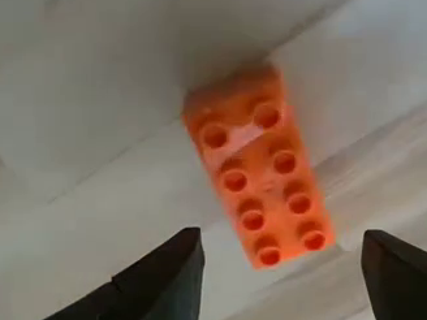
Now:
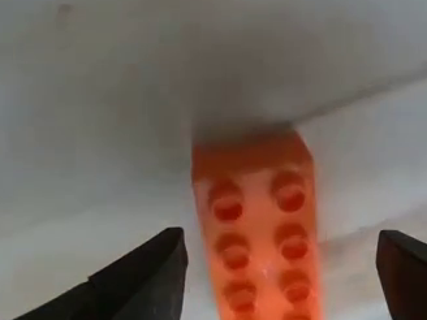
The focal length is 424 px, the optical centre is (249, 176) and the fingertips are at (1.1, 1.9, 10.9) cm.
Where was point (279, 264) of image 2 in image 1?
[276, 180]
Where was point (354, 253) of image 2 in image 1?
[353, 165]
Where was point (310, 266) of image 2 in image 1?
[304, 176]
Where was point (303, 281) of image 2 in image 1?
[302, 191]
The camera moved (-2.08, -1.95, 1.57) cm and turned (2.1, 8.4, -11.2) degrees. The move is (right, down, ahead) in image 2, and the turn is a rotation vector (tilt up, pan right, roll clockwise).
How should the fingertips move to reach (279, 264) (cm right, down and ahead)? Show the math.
In image 1: (276, 180)
Lens distortion: small
Corrected for the turn = (276, 180) rotated by (-2.1, -8.4, 11.2) degrees = (211, 195)
Disparity in y = 195 - 264 = -69 px
Pixels from centre = 195 - 176 = 19 px
Depth = (focal length * move down - pixels from centre * move ahead) / disparity = (424 * (-1.95) - 19 * 1.57) / (-69) = (-826.8 - 29.83) / (-69) = -856.63 / (-69) = 12.4 cm
Right of the camera = (x - centre x) * depth / focal length = (279 - 249) * 12.4 / 424 = 0.9 cm
Down from the camera = (y - centre y) * depth / focal length = (264 - 176) * 12.4 / 424 = 2.6 cm
From the fingertips = (right, down, depth) - fingertips = (0.9, 2.6, 12.4) - (1.1, 1.9, 10.9) = (-0.2, 0.7, 1.5) cm
Would the fingertips close on that exact spot? maybe
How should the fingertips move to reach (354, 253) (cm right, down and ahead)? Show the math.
In image 1: (353, 165)
Lens distortion: small
Corrected for the turn = (353, 165) rotated by (-2.1, -8.4, 11.2) degrees = (288, 194)
Disparity in x = 288 - 354 = -66 px
Pixels from centre = 288 - 249 = 39 px
Depth = (focal length * move right - pixels from centre * move ahead) / disparity = (424 * (-2.08) - 39 * 1.57) / (-66) = (-881.92 - 61.23) / (-66) = -943.15 / (-66) = 14.3 cm
Right of the camera = (x - centre x) * depth / focal length = (354 - 249) * 14.3 / 424 = 3.5 cm
Down from the camera = (y - centre y) * depth / focal length = (253 - 176) * 14.3 / 424 = 2.6 cm
From the fingertips = (right, down, depth) - fingertips = (3.5, 2.6, 14.3) - (1.1, 1.9, 10.9) = (2.4, 0.7, 3.4) cm
Would the fingertips close on that exact spot? no
